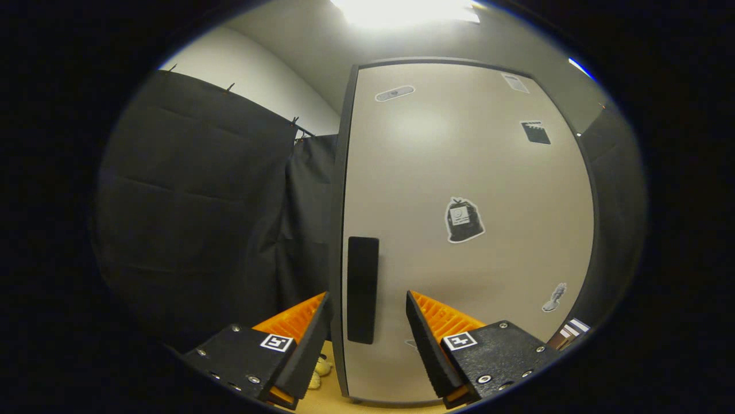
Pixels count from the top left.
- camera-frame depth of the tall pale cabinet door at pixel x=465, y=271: 16.5 cm.
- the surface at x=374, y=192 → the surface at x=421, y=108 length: 14.5 cm.
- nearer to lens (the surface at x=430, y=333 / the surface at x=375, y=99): The surface at x=430, y=333.
